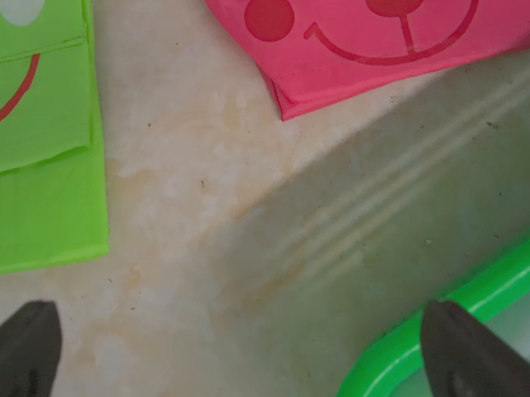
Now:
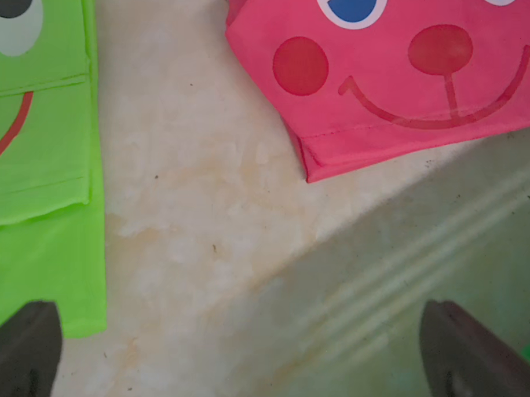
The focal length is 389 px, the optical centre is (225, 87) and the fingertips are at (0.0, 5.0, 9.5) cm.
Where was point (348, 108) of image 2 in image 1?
[313, 51]
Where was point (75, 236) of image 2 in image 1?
[79, 176]
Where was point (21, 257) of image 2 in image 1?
[34, 196]
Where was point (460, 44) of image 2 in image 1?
out of view
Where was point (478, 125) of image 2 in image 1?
[433, 59]
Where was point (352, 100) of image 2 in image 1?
[317, 43]
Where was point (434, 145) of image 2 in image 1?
[394, 79]
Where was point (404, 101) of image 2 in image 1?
[364, 41]
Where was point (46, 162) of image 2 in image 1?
[52, 112]
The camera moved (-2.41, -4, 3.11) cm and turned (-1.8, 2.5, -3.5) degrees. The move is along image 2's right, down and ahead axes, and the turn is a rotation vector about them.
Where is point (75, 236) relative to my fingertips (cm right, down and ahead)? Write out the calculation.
In image 1: (79, 176)
Lens distortion: small
With the camera's turn undone = (79, 176) rotated by (1.8, -2.5, 3.5) degrees = (55, 155)
Shift in y = 155 − 236 = -81 px
Pixels from centre = 155 − 87 = 68 px
Depth = (focal length × move down − pixels from centre × move ahead) ÷ shift = (389 × (-4) − 68 × 3.11) ÷ (-81) = (-1556 − 211.48) ÷ (-81) = -1767.48 ÷ (-81) = 21.8 cm
Right of the camera ≈ -8.5 cm
Down from the camera ≈ 7.9 cm
From the fingertips = (right, down, depth) − fingertips = (-8.5, 7.9, 21.8) − (0.0, 5.0, 9.5) = (-8.5, 2.9, 12.3) cm
Would the fingertips close on that exact spot? no
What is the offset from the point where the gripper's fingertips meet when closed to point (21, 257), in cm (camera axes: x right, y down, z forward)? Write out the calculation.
In image 1: (34, 196)
Lens distortion: small
With the camera's turn undone = (34, 196) rotated by (1.8, -2.5, 3.5) degrees = (8, 173)
Shift in y = 173 − 257 = -84 px
Pixels from centre = 173 − 87 = 86 px
Depth = (focal length × move down − pixels from centre × move ahead) ÷ shift = (389 × (-4) − 86 × 3.11) ÷ (-84) = (-1556 − 267.46) ÷ (-84) = -1823.46 ÷ (-84) = 21.7 cm
Right of the camera ≈ -11.4 cm
Down from the camera ≈ 8.9 cm
From the fingertips = (right, down, depth) − fingertips = (-11.4, 8.9, 21.7) − (0.0, 5.0, 9.5) = (-11.4, 3.9, 12.2) cm
Would the fingertips close on that exact spot? no
